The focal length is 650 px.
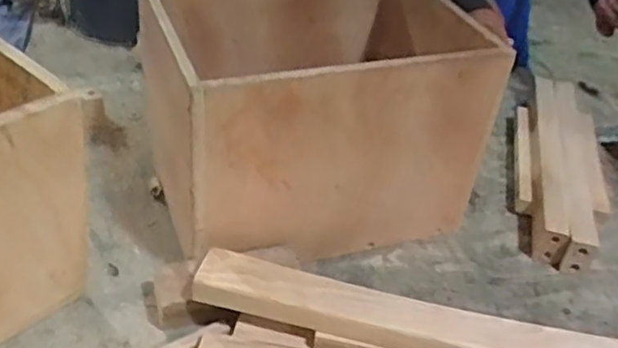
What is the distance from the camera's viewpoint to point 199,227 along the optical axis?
62.4cm

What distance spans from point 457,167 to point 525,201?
0.478 feet

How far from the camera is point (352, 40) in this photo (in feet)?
3.005

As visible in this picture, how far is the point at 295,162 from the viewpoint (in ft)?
2.022

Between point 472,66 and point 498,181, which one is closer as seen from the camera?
point 472,66

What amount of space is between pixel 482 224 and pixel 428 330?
10.95 inches

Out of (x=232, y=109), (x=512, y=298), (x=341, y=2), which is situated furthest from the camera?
(x=341, y=2)

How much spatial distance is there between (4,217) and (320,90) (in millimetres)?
281

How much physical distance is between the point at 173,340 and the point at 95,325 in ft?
0.266

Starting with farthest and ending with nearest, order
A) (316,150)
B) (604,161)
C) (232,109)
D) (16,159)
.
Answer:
(604,161) > (316,150) > (232,109) > (16,159)

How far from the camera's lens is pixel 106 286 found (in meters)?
0.657

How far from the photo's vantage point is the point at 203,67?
0.844 m

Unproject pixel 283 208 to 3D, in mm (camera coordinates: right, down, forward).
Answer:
(-26, 35, 655)

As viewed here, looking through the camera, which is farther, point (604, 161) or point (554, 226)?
point (604, 161)

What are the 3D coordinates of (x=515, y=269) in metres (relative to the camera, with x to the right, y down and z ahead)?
(0.234, 0.109, 0.747)

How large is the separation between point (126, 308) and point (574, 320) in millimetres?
466

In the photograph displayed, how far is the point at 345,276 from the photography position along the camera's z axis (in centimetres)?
71.6

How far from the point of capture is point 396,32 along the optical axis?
36.05 inches

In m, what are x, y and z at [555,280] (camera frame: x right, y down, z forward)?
(0.277, 0.120, 0.742)

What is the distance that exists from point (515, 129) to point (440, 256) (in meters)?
0.315

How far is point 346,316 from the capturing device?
56.3 cm

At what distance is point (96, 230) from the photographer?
2.345 feet

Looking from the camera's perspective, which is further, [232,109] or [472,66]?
[472,66]
